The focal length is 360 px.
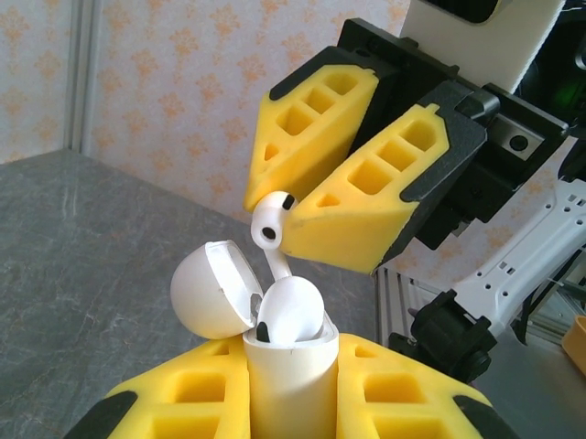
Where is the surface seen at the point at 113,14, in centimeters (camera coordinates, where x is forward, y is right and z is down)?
(68.6, -33.6, -39.7)

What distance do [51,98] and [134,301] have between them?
505 mm

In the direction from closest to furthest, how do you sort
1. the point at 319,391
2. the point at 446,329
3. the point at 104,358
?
the point at 319,391 → the point at 104,358 → the point at 446,329

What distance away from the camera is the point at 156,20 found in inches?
26.61

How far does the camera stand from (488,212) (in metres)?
0.142

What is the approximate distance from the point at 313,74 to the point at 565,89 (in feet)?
0.558

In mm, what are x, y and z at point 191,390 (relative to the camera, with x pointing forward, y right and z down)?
(69, -19, 33)

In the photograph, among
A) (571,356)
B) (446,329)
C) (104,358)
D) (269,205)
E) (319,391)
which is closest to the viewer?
(319,391)

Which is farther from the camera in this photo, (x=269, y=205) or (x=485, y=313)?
(x=485, y=313)

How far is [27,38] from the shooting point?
24.18 inches

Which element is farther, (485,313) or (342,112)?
(485,313)

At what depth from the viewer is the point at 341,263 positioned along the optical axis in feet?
0.385

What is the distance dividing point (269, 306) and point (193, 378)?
21 millimetres

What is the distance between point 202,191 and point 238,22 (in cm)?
34.3

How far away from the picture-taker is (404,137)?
0.117 m

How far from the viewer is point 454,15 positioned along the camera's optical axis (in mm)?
120

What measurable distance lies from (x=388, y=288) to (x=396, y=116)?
0.601m

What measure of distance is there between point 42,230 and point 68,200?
0.324 ft

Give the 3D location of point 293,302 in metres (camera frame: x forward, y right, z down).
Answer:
(0.078, 0.001, 0.018)

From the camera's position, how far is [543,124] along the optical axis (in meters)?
0.125

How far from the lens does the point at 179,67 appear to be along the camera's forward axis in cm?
70.1

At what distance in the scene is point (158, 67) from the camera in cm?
70.9

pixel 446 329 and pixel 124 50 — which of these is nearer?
pixel 446 329
